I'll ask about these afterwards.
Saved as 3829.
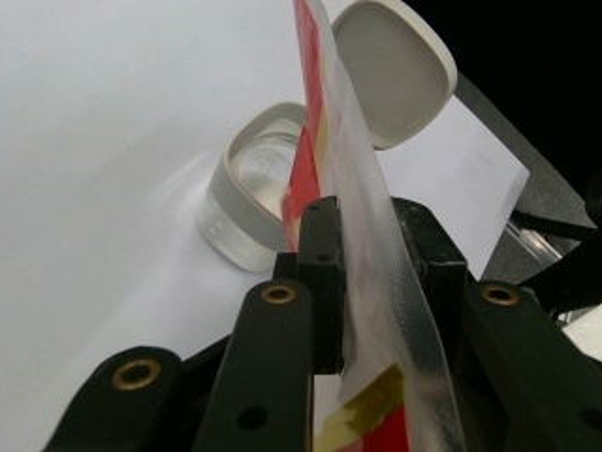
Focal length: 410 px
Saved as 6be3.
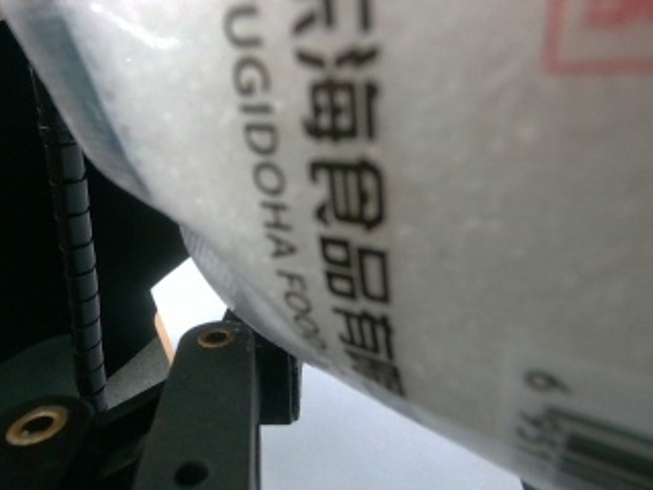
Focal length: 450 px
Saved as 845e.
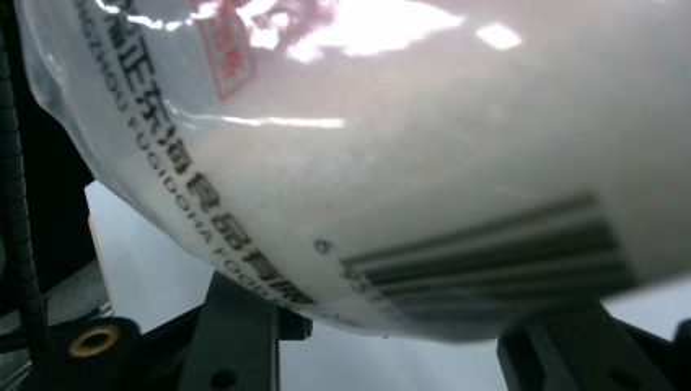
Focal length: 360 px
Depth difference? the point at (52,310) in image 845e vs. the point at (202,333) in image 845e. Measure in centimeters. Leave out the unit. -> 112.9
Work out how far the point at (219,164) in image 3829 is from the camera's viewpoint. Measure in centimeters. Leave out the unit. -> 22.7
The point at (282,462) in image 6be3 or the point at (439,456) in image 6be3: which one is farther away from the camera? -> point at (282,462) in image 6be3
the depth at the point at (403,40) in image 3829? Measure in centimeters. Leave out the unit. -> 19.6
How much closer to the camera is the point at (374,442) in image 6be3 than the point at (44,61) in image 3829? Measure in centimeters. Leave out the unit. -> 8.0
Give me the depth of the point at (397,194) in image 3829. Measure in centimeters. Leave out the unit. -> 38.1
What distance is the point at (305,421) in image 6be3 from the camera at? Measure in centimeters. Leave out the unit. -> 25.0
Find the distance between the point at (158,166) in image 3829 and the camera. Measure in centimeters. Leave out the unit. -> 31.0
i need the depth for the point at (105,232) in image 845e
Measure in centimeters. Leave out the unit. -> 29.0
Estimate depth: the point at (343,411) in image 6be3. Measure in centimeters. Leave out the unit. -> 24.3
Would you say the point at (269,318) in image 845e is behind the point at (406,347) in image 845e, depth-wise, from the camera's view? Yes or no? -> no
